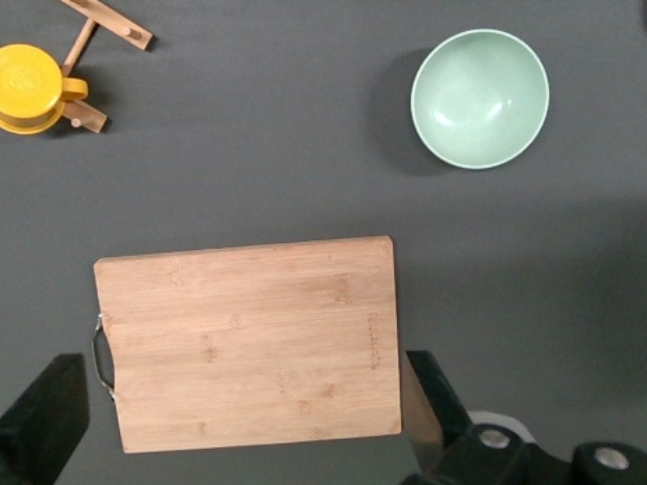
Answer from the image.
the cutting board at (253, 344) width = 32cm
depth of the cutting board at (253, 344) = 62cm
